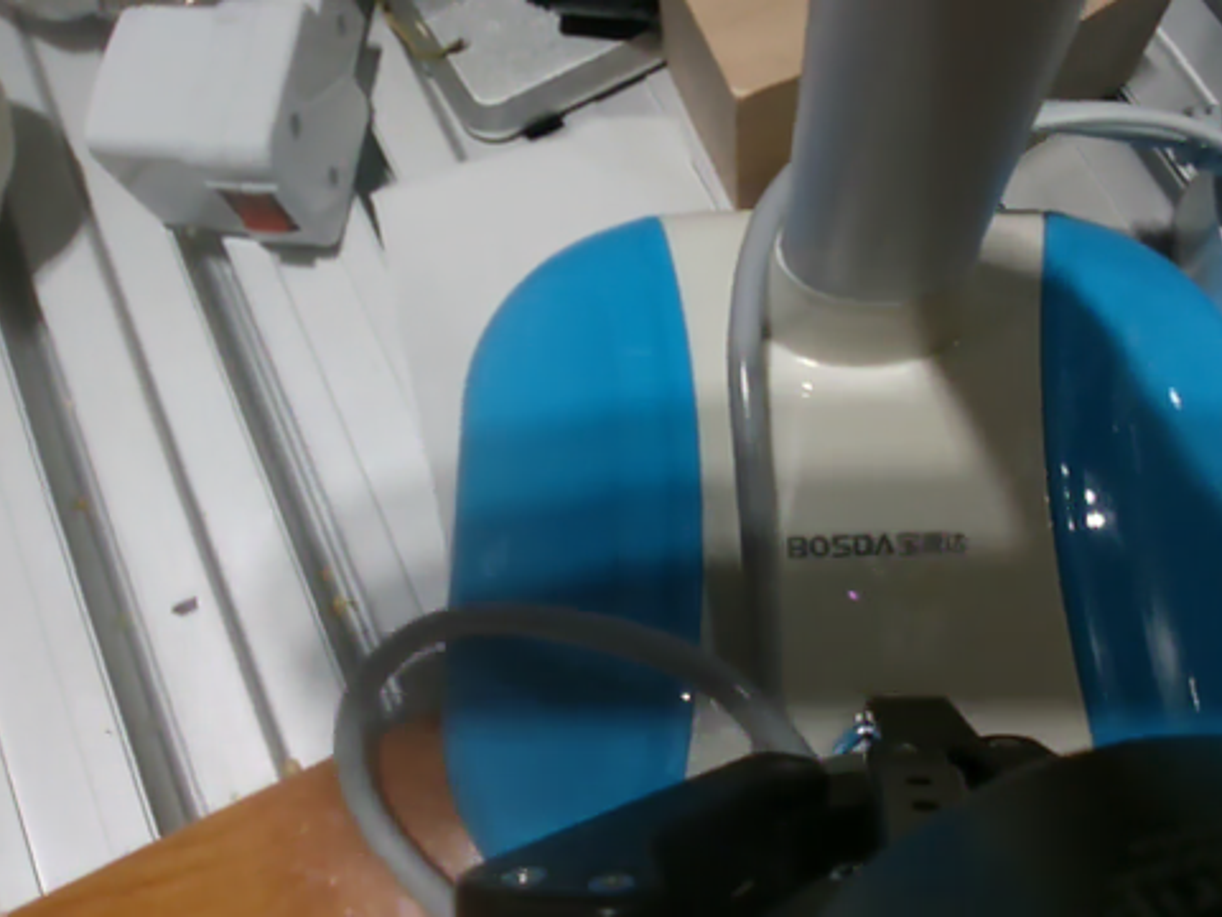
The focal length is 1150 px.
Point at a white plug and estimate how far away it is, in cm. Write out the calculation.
Position in the image: (227, 105)
Opposite edges: (87, 122), (365, 122)
Size in pixels = 365 - 87 = 278 px
Actual size ≈ 6.3 cm
Distance from the camera = focal length * actual size / size in pixels = 1150 * 6.3 / 278 = 26.1 cm
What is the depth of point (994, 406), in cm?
23.2
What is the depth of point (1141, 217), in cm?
29.3
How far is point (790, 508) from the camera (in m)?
0.223
